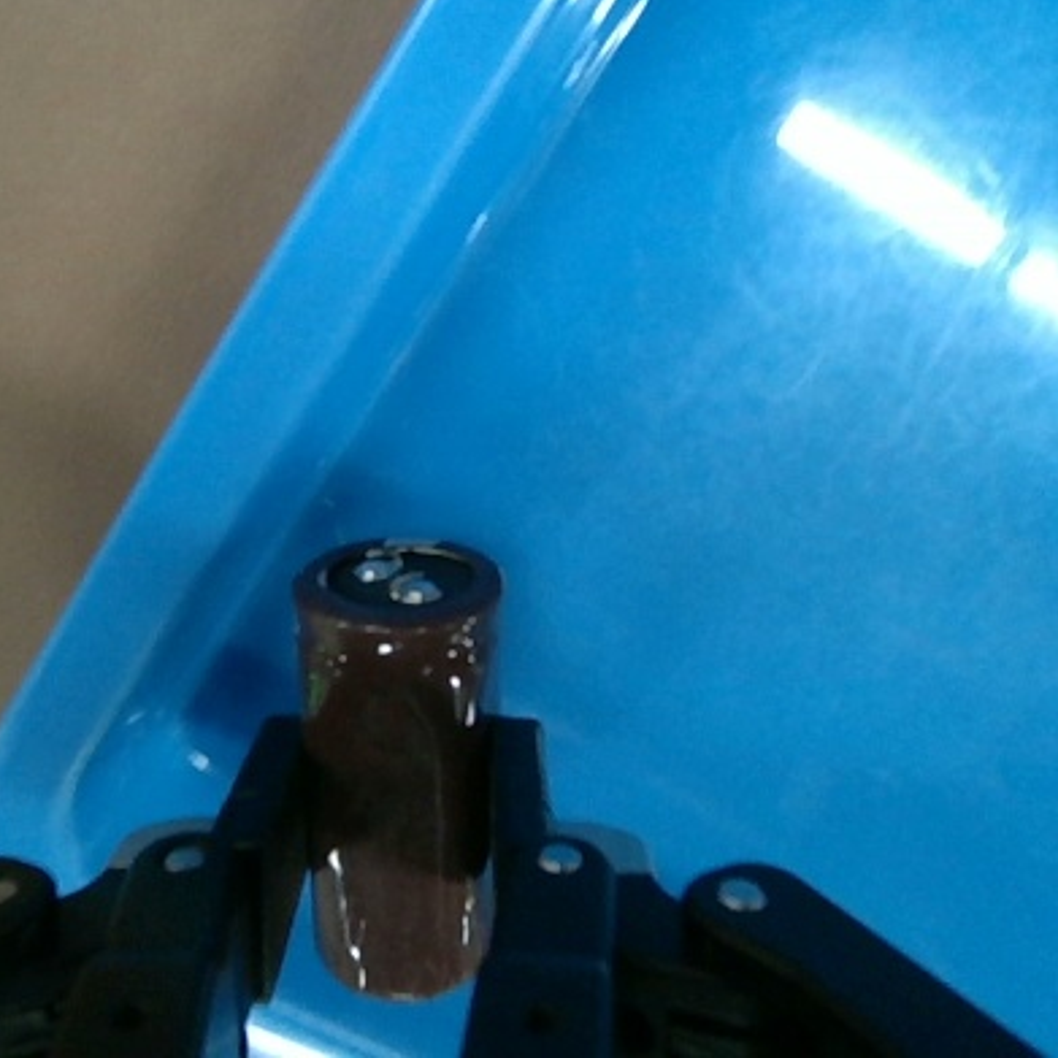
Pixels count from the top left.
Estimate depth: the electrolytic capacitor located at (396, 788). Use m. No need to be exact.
0.14 m
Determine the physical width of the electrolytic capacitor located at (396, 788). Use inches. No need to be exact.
1 in
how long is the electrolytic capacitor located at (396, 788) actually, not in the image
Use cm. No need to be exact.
6 cm
